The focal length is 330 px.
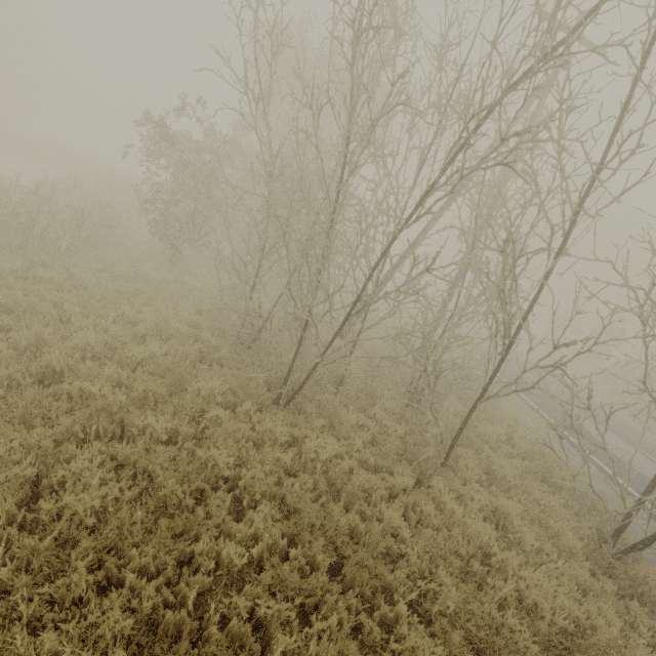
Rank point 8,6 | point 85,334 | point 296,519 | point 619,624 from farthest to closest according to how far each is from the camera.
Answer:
1. point 8,6
2. point 85,334
3. point 619,624
4. point 296,519

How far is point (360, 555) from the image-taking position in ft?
14.5

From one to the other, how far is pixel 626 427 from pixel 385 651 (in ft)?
55.4

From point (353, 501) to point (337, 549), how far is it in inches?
43.9

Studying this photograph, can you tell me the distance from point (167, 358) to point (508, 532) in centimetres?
766

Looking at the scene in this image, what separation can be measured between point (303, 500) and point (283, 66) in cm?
2126

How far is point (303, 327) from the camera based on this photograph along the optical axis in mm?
7195

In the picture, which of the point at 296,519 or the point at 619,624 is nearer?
the point at 296,519

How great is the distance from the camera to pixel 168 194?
13273 mm

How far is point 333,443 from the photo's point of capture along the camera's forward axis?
6441 millimetres

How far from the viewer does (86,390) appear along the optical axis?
18.7ft

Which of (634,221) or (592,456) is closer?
(592,456)

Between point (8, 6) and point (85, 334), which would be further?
point (8, 6)

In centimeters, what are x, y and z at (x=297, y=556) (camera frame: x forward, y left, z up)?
(456, 42, -317)

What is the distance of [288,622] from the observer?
12.8 ft

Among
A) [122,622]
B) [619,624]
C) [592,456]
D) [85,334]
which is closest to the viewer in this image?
[122,622]

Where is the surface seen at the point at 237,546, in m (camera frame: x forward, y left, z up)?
(4.33, 1.20, -2.89)

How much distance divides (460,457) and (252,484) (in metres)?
5.64

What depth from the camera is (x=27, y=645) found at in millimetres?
2953

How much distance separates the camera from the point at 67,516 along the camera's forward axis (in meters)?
3.78

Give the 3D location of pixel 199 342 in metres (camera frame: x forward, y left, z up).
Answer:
(8.71, 3.42, -0.39)
